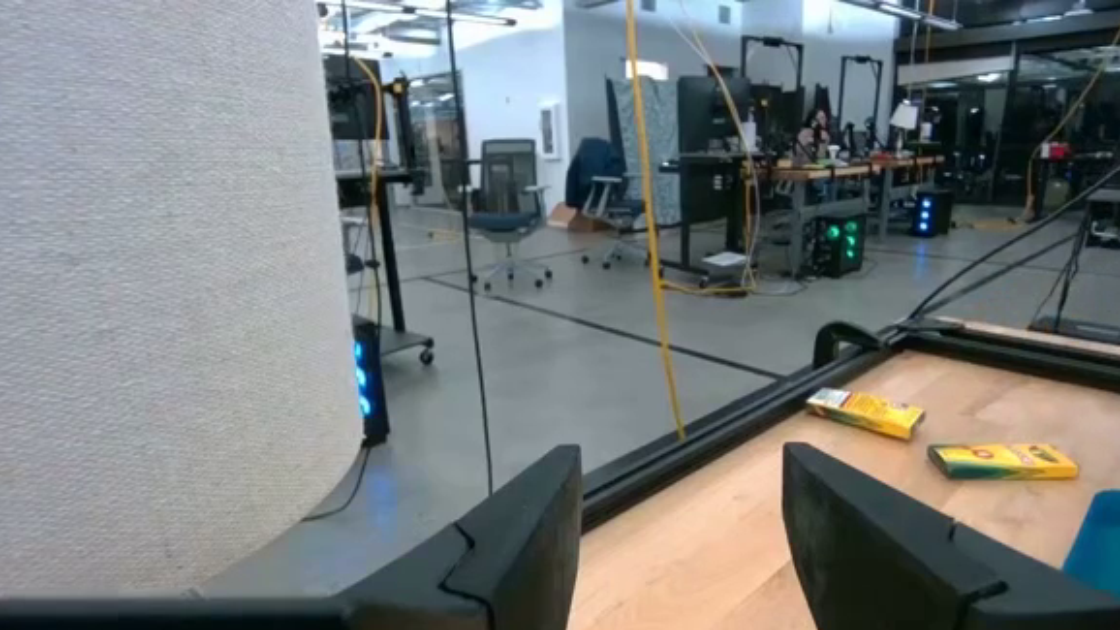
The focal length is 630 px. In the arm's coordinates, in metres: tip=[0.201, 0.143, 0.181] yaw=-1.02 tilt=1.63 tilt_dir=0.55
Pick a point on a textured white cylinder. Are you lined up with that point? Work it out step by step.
Textured white cylinder: pixel (177, 417)
Where the gripper would land if it went straight down: below the picture
Offset right in the picture: about -0.103 m
Offset up in the picture: about 0.021 m
Picture right, in the arm's axes = (cos(yaw), sin(yaw)) = (cos(-1.02), sin(-1.02)) = (0.523, -0.852)
Picture up, in the arm's axes = (-sin(yaw), cos(yaw)) = (0.852, 0.523)
Move = offset right * picture right + offset up * picture up = -0.103 * (0.523, -0.852) + 0.021 * (0.852, 0.523) = (-0.036, 0.099) m
Goal = tip + move = (0.201, 0.143) + (-0.036, 0.099) = (0.165, 0.242) m
Length of the move = sqrt((-0.036)^2 + 0.099^2) = 0.105 m
Lined up (within 0.02 m)? 0.105 >= 0.02, so no
